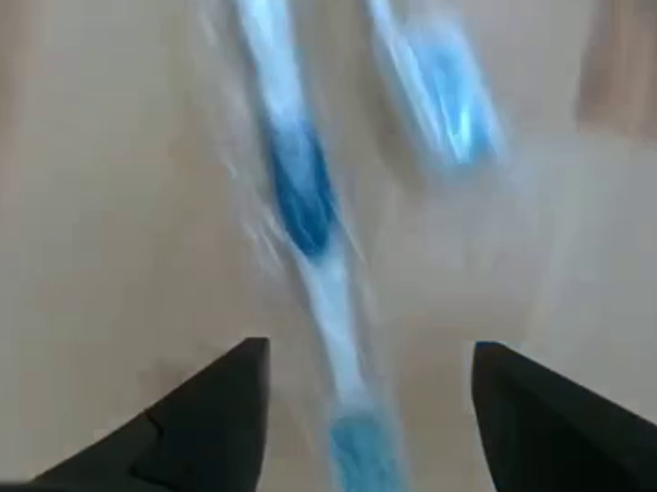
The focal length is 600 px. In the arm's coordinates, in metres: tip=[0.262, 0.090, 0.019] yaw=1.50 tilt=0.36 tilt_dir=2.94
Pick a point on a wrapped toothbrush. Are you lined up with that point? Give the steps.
Wrapped toothbrush: at (313, 279)
Where the gripper would land: (351, 340)
Offset right in the image ≈ -0.009 m
Offset up in the image ≈ 0.014 m
Image right, in the arm's axes = (cos(yaw), sin(yaw)) = (cos(1.50), sin(1.50)) = (0.071, 0.997)
Image up, in the arm's axes = (-sin(yaw), cos(yaw)) = (-0.997, 0.071)
Move = offset right × image right + offset up × image up = -0.009 × (0.071, 0.997) + 0.014 × (-0.997, 0.071) = (-0.015, -0.008) m
Target = tip + move = (0.262, 0.090) + (-0.015, -0.008) = (0.247, 0.082) m
Distance to move = √((-0.015)² + (-0.008)²) = 0.017 m
Lined up (within 0.02 m)? 0.017 < 0.02, so yes
